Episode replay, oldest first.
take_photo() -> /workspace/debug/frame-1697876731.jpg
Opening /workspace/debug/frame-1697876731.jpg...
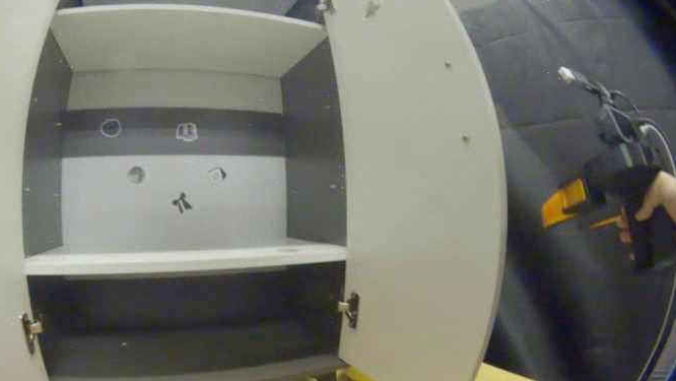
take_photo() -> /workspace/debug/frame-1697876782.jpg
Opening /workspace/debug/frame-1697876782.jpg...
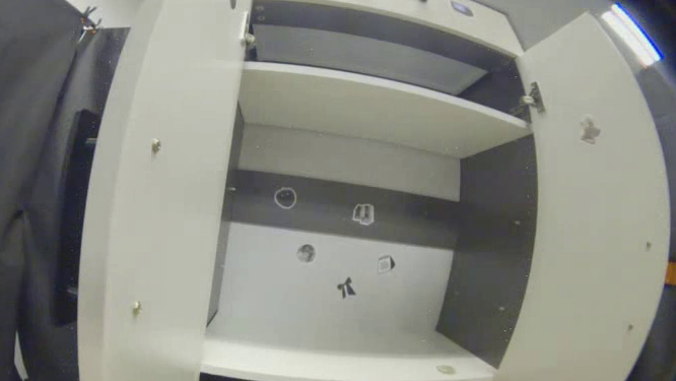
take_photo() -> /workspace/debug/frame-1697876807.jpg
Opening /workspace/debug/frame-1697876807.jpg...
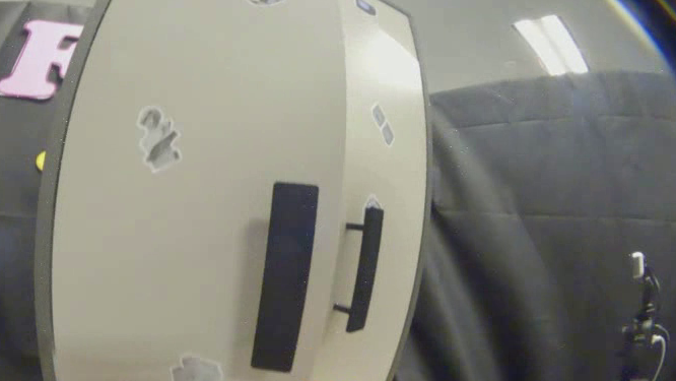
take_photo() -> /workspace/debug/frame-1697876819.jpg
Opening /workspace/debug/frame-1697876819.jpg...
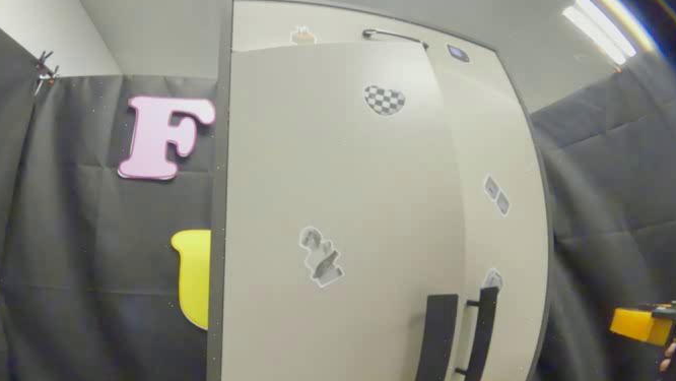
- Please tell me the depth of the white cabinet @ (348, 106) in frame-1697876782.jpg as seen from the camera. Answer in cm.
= 54.6
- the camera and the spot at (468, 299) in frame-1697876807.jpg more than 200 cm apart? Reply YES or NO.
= NO.
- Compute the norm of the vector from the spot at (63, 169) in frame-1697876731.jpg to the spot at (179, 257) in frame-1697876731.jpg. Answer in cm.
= 39.0
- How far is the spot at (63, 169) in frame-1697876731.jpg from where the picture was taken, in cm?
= 49.1
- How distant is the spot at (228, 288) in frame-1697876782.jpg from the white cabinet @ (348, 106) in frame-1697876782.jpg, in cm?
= 47.2
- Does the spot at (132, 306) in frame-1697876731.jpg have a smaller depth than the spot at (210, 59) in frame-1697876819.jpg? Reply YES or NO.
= YES.
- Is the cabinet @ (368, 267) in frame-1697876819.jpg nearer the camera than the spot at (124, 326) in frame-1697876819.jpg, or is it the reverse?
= cabinet @ (368, 267) in frame-1697876819.jpg
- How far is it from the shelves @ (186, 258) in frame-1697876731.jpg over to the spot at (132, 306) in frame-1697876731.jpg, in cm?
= 28.8
